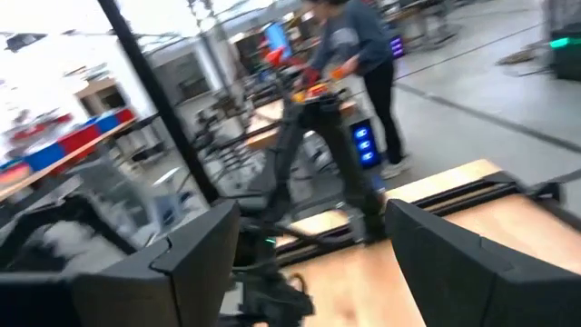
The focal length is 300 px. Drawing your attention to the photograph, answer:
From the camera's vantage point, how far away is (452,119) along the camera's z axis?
3105 millimetres

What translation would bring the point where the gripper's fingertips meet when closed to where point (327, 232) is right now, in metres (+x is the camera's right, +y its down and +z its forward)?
(0.098, 0.183, 0.733)

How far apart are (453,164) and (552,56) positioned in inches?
74.03

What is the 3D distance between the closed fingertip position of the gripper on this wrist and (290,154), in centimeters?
39.5

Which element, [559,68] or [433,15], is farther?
[433,15]

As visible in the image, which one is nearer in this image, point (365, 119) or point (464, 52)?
point (365, 119)

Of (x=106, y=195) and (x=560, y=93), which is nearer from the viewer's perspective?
(x=106, y=195)

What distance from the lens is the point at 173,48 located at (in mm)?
4773

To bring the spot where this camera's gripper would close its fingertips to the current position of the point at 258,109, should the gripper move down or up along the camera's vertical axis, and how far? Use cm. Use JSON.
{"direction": "up", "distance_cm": 47.8}

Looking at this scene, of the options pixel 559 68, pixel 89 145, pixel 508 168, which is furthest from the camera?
pixel 89 145

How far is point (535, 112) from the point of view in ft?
8.746

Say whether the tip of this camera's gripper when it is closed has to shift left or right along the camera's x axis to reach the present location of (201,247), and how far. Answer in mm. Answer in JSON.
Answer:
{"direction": "left", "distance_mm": 32}

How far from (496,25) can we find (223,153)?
562.8cm

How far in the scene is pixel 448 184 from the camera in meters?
0.850

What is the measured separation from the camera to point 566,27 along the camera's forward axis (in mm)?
2855

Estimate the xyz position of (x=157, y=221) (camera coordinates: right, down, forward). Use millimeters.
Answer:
(-948, 430, 2110)

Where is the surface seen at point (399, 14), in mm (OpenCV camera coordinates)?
(2059, -2724, 5449)

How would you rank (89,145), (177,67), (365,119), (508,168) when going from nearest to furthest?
(508,168), (365,119), (89,145), (177,67)

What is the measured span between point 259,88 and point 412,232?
3.092m

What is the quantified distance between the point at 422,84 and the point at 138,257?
4897 mm

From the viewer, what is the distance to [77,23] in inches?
143.43

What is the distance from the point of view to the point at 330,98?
0.568m

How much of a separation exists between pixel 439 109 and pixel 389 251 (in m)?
3.191

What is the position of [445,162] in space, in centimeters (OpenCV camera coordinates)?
(131.9, 0.6, 248.0)

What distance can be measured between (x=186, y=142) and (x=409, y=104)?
12.366 ft

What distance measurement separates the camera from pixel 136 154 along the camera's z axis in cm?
503.6

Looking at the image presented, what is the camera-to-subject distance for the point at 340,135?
615 millimetres
